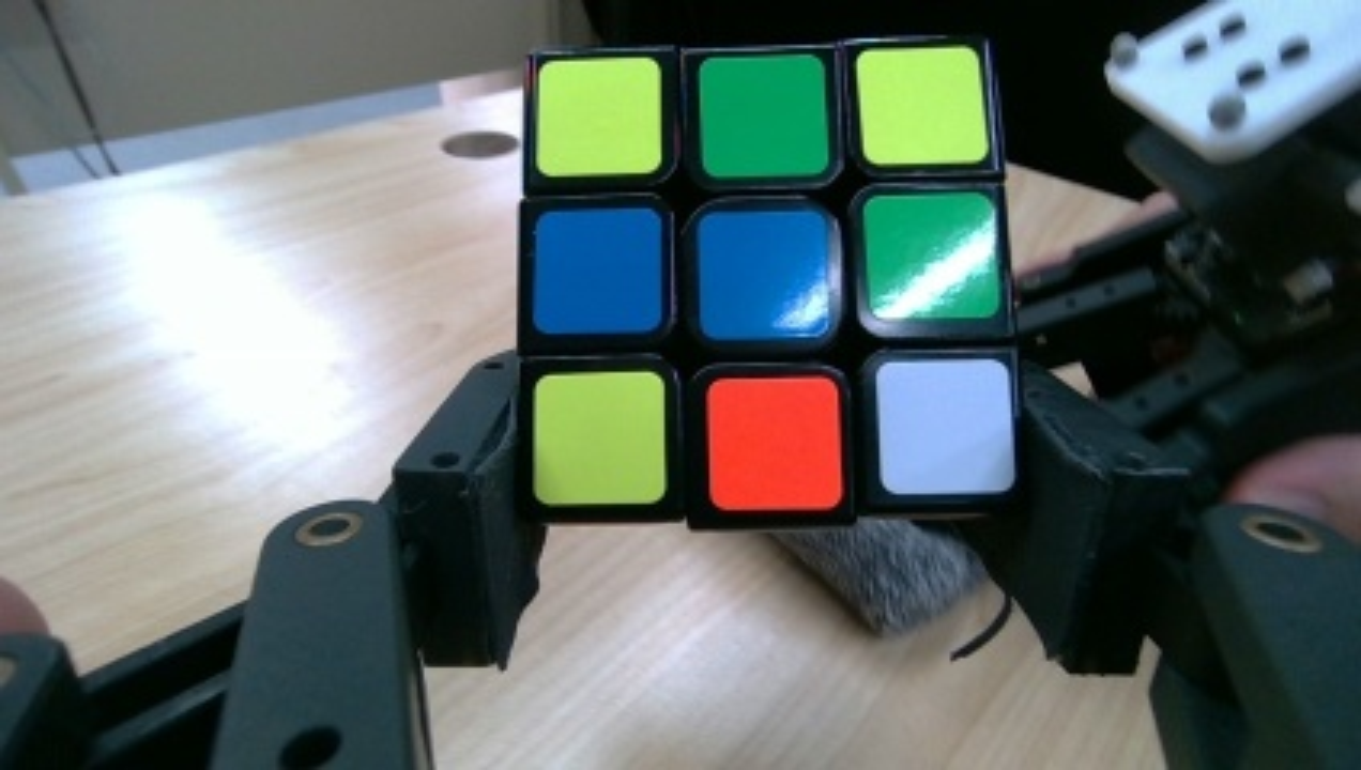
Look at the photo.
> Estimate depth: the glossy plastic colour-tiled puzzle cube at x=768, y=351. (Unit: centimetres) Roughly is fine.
9
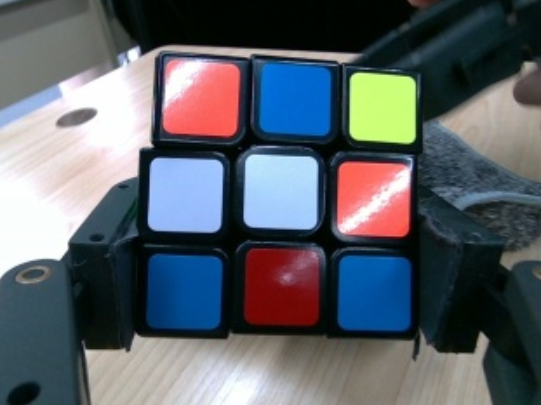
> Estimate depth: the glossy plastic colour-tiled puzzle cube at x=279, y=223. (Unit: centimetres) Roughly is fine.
8
